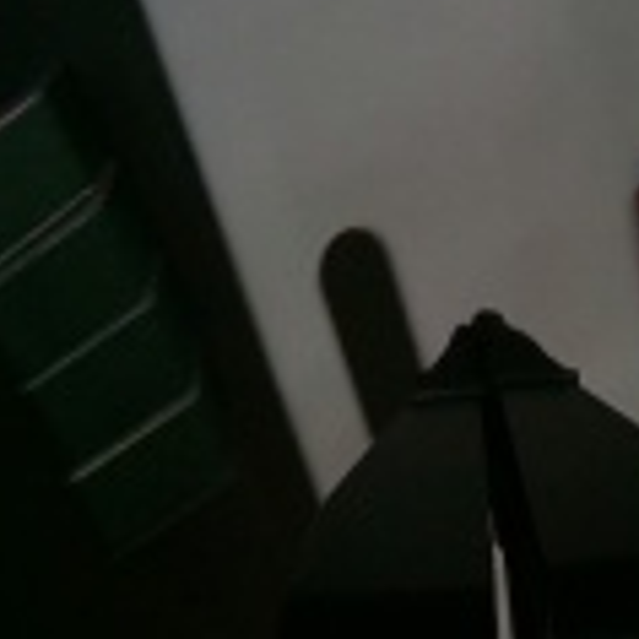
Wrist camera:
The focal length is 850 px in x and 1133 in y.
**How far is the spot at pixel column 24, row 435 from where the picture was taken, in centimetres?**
Somewhere near 27.6 cm.

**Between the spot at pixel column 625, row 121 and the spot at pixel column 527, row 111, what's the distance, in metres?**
Roughly 0.032 m in a straight line.

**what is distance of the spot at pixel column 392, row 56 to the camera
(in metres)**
Around 0.244 m.

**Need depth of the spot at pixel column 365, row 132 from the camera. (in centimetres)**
That's 25.0 cm.

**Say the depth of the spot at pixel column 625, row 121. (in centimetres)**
Around 25.0 cm.

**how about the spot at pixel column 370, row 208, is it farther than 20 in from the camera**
no

